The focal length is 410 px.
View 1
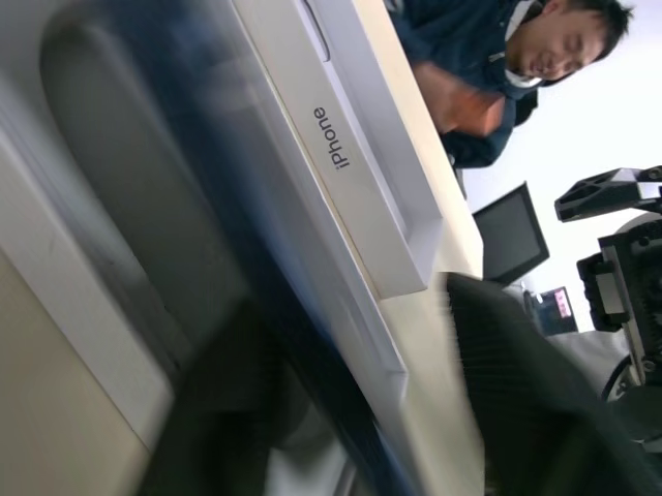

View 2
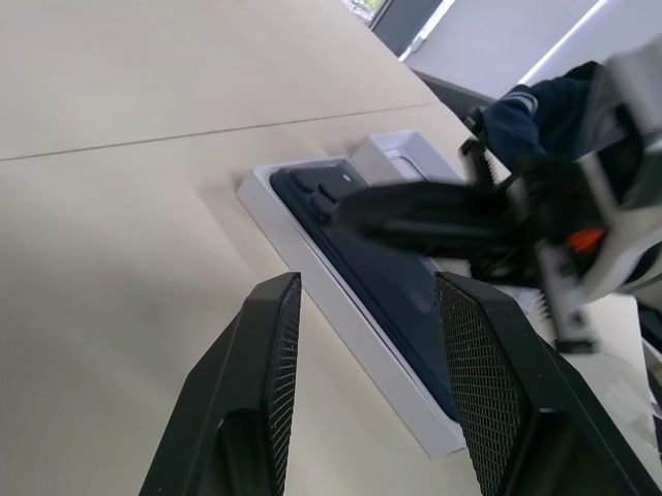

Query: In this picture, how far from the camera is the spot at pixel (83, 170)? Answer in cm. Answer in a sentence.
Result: The depth of the spot at pixel (83, 170) is 18.3 centimeters.
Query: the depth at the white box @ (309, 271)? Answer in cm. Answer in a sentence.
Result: Seen from the camera, the white box @ (309, 271) lies at a depth of 21.3 centimeters.
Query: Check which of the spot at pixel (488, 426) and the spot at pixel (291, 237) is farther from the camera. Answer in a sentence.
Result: Of the pair the spot at pixel (488, 426) and the spot at pixel (291, 237), the one farther out is the spot at pixel (291, 237).
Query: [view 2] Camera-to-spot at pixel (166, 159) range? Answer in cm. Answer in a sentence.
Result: Along the camera's viewing axis, the spot at pixel (166, 159) is 21.5 centimeters out.
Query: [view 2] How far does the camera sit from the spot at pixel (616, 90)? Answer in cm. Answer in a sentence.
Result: Looking through the camera, the spot at pixel (616, 90) is about 13.0 centimeters away.
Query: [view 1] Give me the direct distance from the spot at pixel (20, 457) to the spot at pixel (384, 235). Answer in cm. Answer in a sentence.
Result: Going straight from the spot at pixel (20, 457) to the spot at pixel (384, 235) covers 16.5 centimeters.
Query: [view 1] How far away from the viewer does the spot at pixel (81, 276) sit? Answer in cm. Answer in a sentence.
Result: Along the camera's viewing axis, the spot at pixel (81, 276) is 7.8 centimeters out.
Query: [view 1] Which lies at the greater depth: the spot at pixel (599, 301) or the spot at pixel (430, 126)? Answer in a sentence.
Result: Of the spot at pixel (599, 301) and the spot at pixel (430, 126), the more remote from the camera is the spot at pixel (430, 126).
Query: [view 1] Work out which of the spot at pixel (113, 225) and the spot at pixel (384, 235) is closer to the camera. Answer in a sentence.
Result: Between the spot at pixel (113, 225) and the spot at pixel (384, 235), the lens is nearest to the spot at pixel (113, 225).
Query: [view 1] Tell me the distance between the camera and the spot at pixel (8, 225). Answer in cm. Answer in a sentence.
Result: The spot at pixel (8, 225) appears at a camera distance of 7.1 centimeters.
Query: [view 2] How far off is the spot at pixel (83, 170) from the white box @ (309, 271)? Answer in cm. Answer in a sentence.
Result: The distance separating the white box @ (309, 271) and the spot at pixel (83, 170) is roughly 11.6 centimeters.
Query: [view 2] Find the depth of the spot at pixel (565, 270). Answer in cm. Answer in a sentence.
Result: Looking through the camera, the spot at pixel (565, 270) is about 15.5 centimeters away.
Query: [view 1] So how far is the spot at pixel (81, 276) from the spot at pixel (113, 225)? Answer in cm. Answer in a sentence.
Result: A string stretched from the spot at pixel (81, 276) to the spot at pixel (113, 225) would measure 1.4 centimeters.
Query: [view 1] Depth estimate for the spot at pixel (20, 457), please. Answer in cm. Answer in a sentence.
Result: Relative to the camera, the spot at pixel (20, 457) sits at a depth of 7.0 centimeters.
